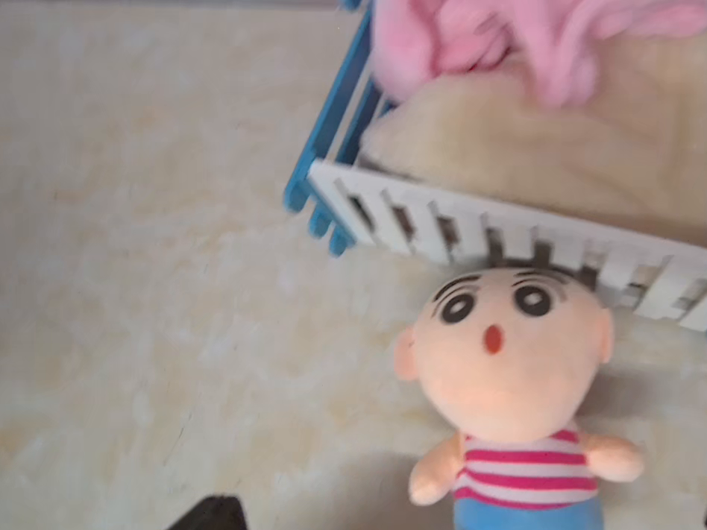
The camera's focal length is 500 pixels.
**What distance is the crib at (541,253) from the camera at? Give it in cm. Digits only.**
30.4

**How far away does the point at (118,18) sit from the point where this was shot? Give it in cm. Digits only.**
59.1

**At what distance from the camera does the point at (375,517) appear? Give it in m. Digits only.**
0.351

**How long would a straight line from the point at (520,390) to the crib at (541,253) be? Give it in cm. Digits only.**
9.0

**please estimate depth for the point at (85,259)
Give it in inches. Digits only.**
19.4

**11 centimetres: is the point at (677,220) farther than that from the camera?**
yes

